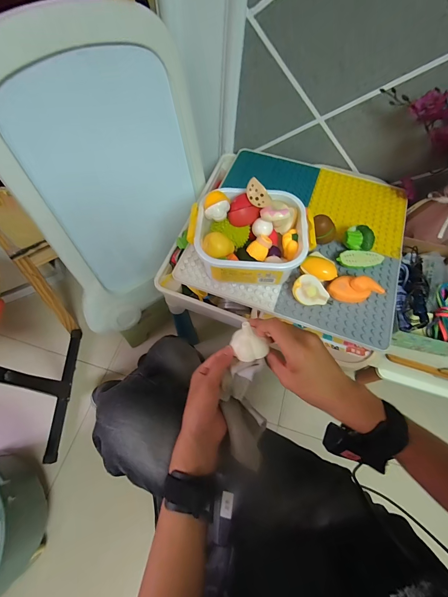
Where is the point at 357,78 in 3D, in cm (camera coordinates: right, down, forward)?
(25.9, -42.7, 53.8)

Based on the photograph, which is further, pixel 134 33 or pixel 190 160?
pixel 190 160

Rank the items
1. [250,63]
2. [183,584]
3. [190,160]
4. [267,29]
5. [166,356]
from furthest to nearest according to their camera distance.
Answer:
[190,160], [250,63], [267,29], [166,356], [183,584]

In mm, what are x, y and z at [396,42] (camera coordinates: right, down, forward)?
(297, -440, 477)

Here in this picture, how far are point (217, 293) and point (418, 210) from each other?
48.7 cm

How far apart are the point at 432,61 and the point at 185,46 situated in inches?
18.40

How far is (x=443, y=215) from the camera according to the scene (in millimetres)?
592

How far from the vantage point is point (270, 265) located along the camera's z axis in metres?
0.476

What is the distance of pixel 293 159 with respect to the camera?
71.4 centimetres

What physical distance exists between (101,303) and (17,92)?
0.456 m

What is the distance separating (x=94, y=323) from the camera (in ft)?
2.470

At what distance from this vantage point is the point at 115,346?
3.204 ft

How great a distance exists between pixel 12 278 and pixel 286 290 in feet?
2.887

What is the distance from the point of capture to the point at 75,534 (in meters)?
0.837

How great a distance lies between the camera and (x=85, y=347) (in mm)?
971

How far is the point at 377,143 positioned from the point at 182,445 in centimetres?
73.4

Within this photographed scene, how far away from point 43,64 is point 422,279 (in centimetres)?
79.2

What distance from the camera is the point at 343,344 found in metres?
0.513

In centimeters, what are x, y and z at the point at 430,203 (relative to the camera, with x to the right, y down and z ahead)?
(44.4, -20.5, 59.8)

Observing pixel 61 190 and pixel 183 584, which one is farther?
pixel 61 190

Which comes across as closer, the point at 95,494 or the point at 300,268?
the point at 300,268

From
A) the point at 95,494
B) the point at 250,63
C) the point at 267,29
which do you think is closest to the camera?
the point at 267,29

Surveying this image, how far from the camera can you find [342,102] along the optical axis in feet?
1.917
